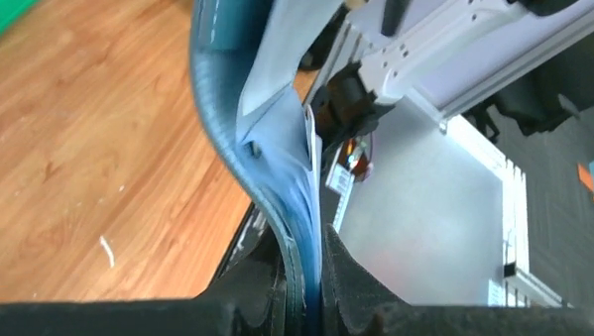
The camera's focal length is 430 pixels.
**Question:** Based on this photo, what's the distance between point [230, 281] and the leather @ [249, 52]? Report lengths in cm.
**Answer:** 5 cm.

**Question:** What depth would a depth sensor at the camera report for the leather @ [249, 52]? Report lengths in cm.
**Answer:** 9 cm.

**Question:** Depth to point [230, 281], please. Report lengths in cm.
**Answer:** 9 cm.

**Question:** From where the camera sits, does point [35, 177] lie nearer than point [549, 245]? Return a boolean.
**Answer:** True

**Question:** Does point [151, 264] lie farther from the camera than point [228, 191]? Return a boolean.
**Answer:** False

